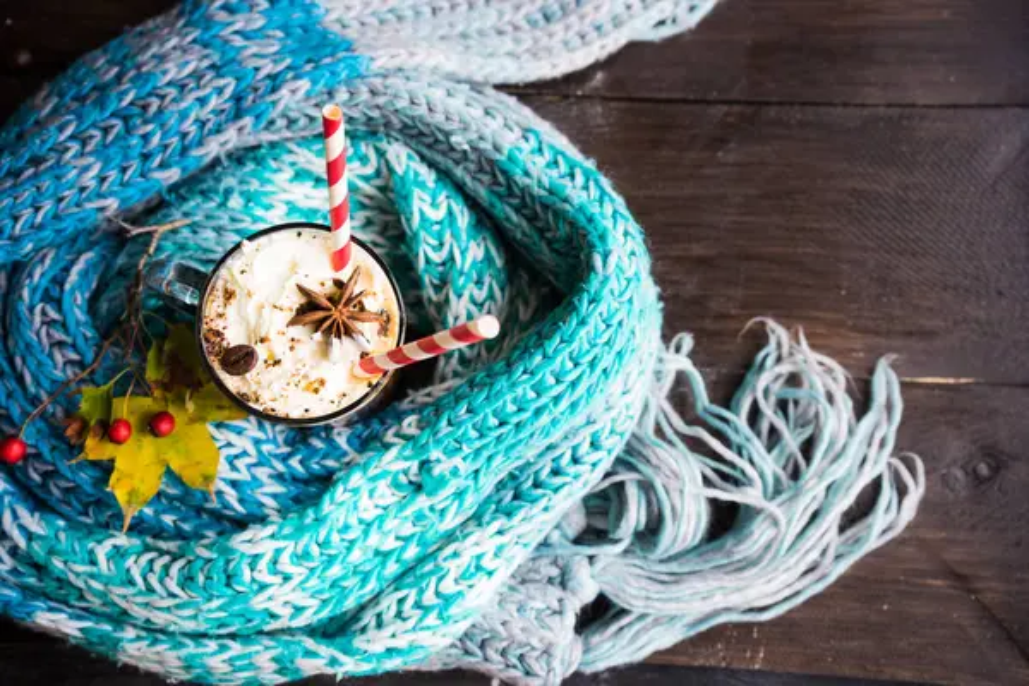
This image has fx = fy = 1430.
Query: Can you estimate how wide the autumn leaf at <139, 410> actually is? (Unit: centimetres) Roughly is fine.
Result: 7
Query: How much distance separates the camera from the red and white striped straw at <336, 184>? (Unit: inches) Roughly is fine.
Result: 22
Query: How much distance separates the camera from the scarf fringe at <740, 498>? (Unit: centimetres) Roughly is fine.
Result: 69
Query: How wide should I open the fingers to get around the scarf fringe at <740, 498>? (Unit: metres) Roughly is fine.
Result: 0.14
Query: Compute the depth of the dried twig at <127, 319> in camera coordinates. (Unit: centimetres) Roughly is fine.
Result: 65
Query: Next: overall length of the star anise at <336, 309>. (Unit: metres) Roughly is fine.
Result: 0.04
